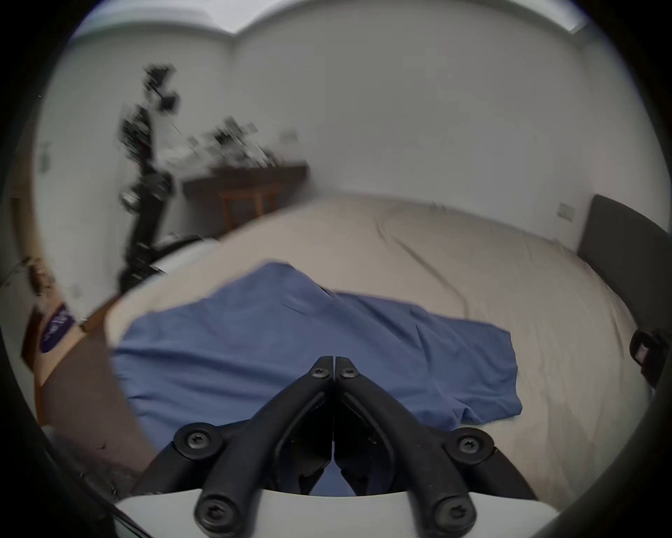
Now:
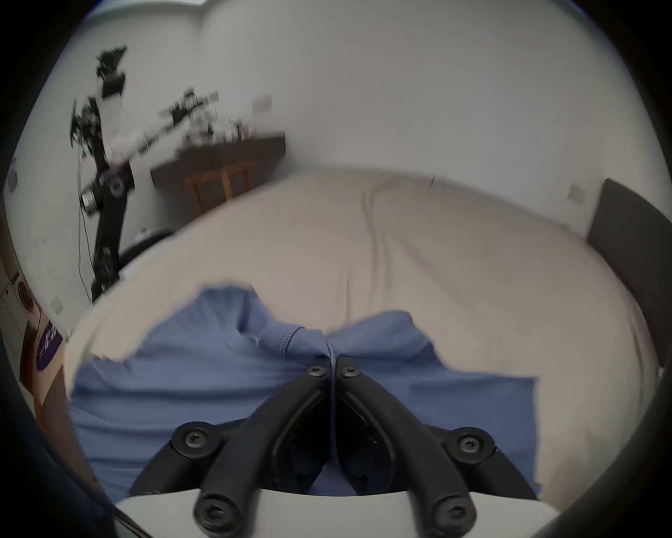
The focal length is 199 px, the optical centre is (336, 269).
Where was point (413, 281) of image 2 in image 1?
[417, 275]
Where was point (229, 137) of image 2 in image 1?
[262, 162]
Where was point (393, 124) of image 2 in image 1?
[402, 156]
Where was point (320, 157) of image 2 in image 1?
[338, 184]
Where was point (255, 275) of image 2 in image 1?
[307, 269]
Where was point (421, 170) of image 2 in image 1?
[426, 196]
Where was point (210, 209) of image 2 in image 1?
[238, 224]
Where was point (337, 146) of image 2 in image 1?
[353, 174]
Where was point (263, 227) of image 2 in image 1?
[303, 238]
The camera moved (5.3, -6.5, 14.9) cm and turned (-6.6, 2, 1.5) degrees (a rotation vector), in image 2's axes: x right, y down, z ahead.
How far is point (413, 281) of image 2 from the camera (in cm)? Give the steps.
Match in image 1: (417, 275)
Lens distortion: small
Corrected for the turn = (417, 275) rotated by (6.6, -2, -1.5) degrees = (409, 250)
Disparity in y = 250 - 281 = -31 px
Pixels from centre = 250 - 269 = -19 px
Depth = (focal length * move down - pixels from centre * move ahead) / disparity = (199 * (-6.5) - (-19) * 14.9) / (-31) = (-1293.5 - (-283.1)) / (-31) = -1010.4 / (-31) = 32.6 cm
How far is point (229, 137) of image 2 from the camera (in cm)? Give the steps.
Match in image 1: (262, 162)
Lens distortion: too large to triangulate
Estimated depth ≈ 85.8 cm
